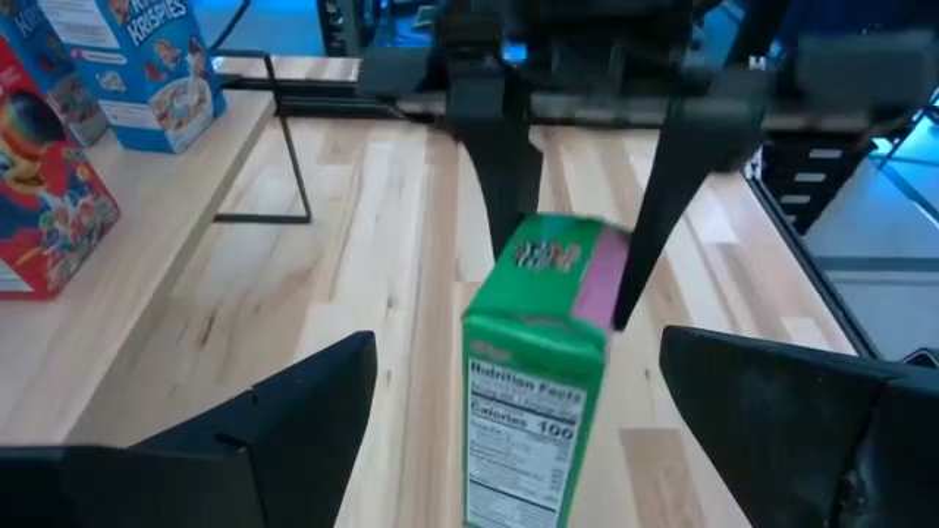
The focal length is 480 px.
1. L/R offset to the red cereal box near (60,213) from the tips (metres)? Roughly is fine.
left: 0.22 m
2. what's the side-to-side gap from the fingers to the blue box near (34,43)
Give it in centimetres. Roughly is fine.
left: 27 cm
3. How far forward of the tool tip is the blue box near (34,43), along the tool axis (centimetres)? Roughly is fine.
21 cm
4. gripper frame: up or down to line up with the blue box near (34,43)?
up
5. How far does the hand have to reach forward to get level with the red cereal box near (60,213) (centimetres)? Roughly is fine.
14 cm
